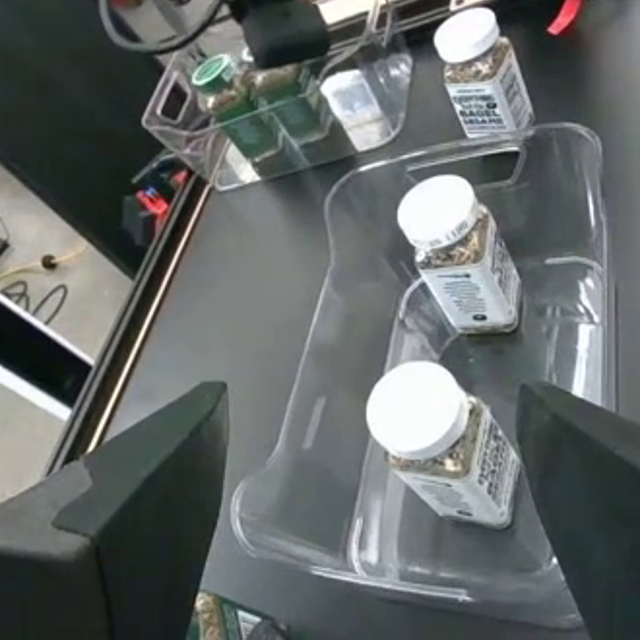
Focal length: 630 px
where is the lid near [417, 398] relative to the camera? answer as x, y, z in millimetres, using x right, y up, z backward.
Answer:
(46, -47, -286)
